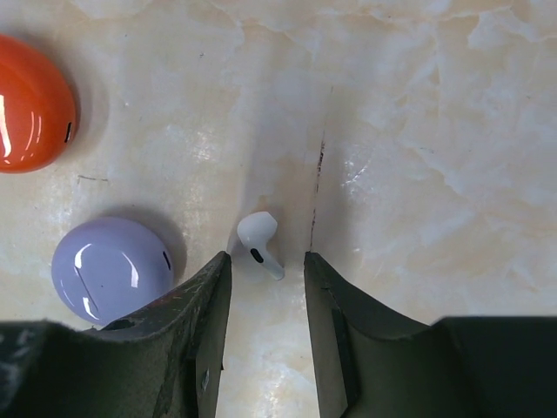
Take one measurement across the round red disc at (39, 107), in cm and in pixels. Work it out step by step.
True size ~ 4.1 cm
Edges: (39, 51), (39, 168)
Apparent size = 168 - 51 = 117 px
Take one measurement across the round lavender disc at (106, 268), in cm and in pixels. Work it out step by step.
True size ~ 4.9 cm
Edges: (57, 293), (161, 241)
Apparent size = sqrt((161 - 57)**2 + (293 - 241)**2) = 116 px
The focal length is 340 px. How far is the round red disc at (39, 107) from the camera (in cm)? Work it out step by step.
Distance = focal length * true size / apparent size = 340 * 4.1 / 117 = 11.9 cm
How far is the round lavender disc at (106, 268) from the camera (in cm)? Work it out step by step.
Distance = focal length * true size / apparent size = 340 * 4.9 / 116 = 14.4 cm
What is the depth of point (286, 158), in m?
0.14
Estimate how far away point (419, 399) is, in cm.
4.3
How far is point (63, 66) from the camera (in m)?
0.13
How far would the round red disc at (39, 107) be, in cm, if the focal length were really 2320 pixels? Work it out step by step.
Distance = focal length * true size / apparent size = 2320 * 4.1 / 117 = 81.3 cm
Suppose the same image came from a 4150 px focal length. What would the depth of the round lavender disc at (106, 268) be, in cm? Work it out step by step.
Distance = focal length * true size / apparent size = 4150 * 4.9 / 116 = 175.3 cm
